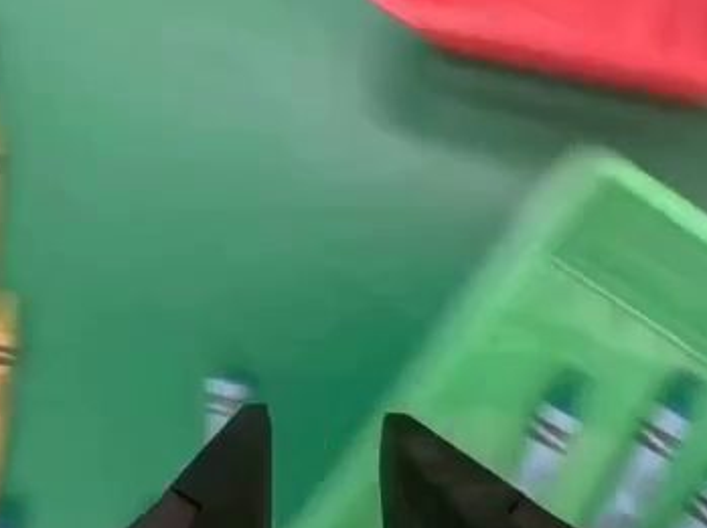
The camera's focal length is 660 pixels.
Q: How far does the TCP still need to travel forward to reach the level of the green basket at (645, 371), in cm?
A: 7.2 cm
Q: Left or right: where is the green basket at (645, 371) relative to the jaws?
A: Right
